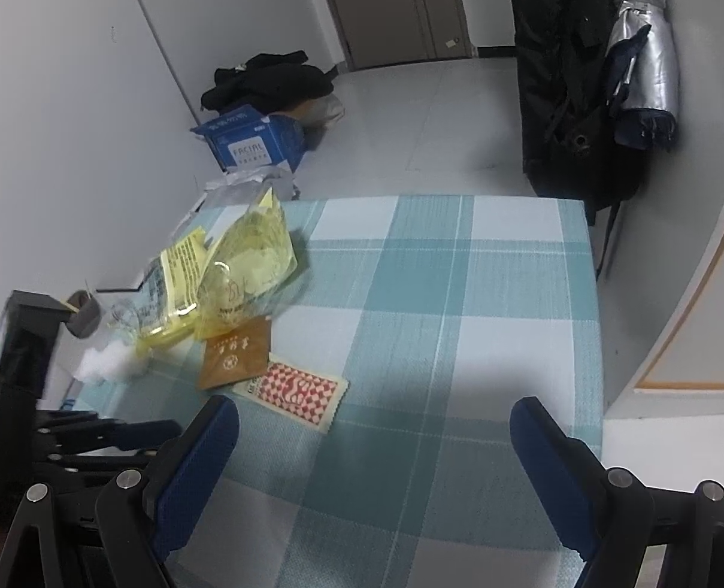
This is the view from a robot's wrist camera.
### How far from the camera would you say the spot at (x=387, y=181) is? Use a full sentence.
The camera sees the spot at (x=387, y=181) at a depth of 107.5 centimetres.

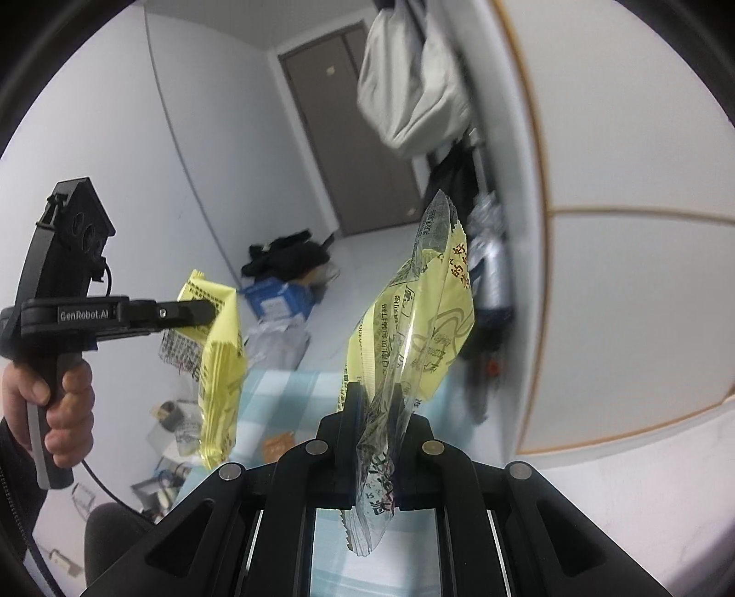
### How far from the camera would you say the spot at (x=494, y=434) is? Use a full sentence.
The camera sees the spot at (x=494, y=434) at a depth of 71.9 centimetres.

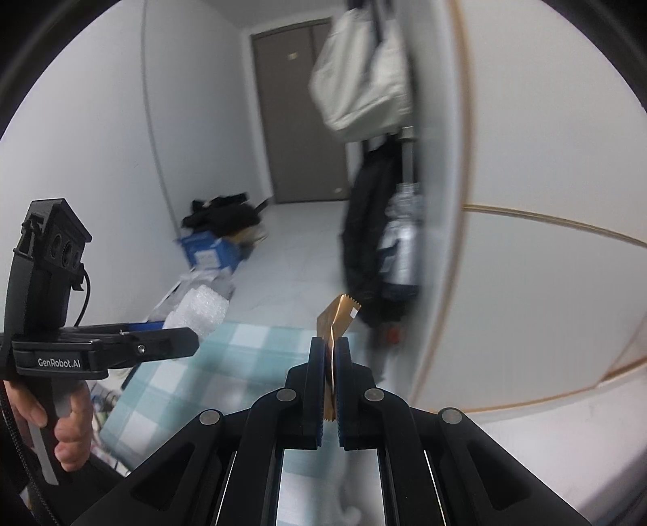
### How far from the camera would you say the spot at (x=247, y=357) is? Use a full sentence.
The camera sees the spot at (x=247, y=357) at a depth of 41.7 centimetres.

